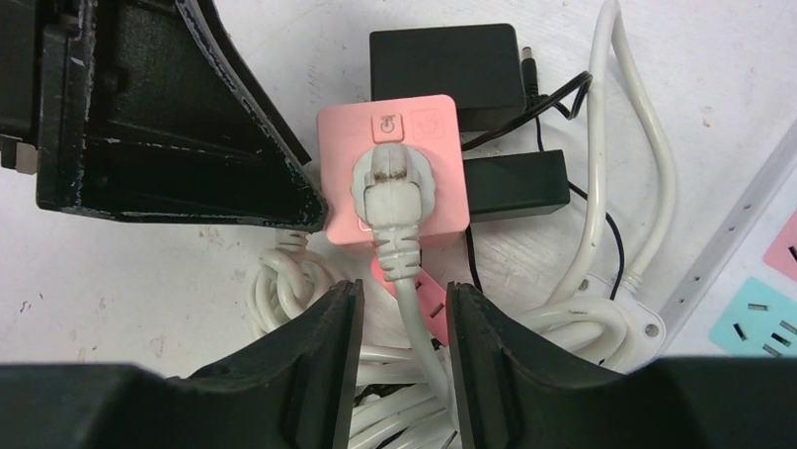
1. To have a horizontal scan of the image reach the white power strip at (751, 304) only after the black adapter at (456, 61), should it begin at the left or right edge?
Left
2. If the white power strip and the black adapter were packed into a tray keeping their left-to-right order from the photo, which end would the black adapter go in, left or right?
Left
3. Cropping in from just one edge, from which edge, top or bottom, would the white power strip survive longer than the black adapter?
Top
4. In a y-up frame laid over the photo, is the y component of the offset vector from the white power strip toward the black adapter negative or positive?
Positive
